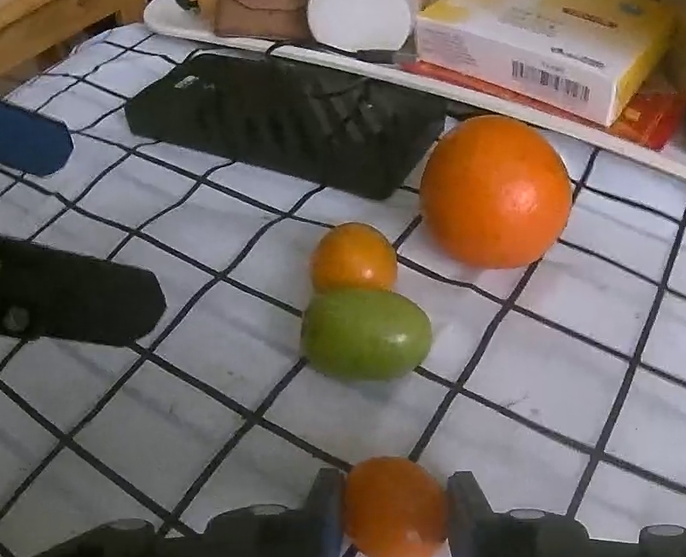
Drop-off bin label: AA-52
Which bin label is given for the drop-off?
AA-52
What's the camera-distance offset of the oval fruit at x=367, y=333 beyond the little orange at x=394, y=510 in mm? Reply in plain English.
Close to 49 millimetres.
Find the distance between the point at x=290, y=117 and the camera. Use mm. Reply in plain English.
About 286 millimetres from the camera.
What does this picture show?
Fruit sits on a white cloth with a black grid pattern, with a dark flat object and a tray of items behind it, while a gripper holds a small orange fruit at the bottom.
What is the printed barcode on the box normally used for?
It is scanned to identify the product.
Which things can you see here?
Orange fruits, a green oval fruit, a checked cloth, a dark flat object, a white and yellow box, a light tray and dark gripper parts.
